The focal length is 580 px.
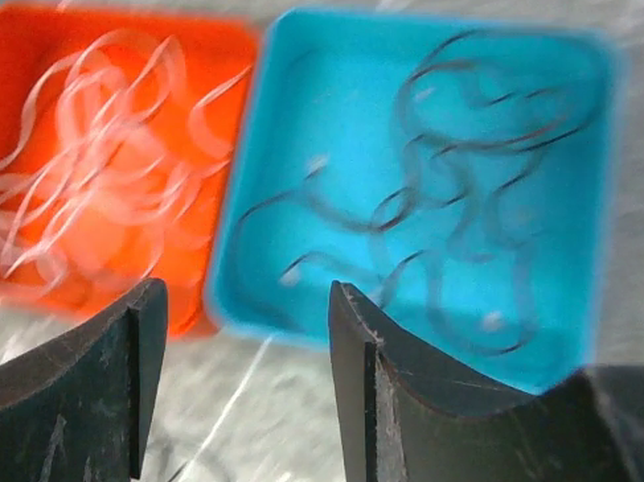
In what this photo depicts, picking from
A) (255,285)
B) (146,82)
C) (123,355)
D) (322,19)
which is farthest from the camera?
(146,82)

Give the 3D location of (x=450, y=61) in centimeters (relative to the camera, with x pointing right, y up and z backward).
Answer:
(7.6, 10.8, -34.9)

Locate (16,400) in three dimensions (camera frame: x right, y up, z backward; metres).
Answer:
(-0.039, -0.020, -0.070)

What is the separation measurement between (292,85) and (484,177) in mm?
132

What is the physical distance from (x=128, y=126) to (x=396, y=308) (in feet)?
0.686

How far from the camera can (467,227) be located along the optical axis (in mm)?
340

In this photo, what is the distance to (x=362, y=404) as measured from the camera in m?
0.095

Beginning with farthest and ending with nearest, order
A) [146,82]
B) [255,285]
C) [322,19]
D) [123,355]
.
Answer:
[146,82]
[255,285]
[322,19]
[123,355]

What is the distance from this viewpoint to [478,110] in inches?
13.81

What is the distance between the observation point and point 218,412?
1.112ft

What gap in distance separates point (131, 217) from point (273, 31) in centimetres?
14.8

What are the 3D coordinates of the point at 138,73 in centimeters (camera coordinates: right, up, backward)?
(-12.6, 11.5, -37.8)

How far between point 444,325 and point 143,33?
256mm

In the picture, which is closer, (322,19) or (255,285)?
(322,19)

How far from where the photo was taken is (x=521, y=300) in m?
0.330

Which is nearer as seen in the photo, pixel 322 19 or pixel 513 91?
pixel 322 19

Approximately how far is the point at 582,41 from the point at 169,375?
293 millimetres

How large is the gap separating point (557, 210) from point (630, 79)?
91 mm

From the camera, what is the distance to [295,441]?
332mm

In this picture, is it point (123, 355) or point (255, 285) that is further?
point (255, 285)

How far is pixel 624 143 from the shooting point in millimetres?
342

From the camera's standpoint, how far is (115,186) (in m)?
0.366

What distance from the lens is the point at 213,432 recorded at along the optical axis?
1.108 feet
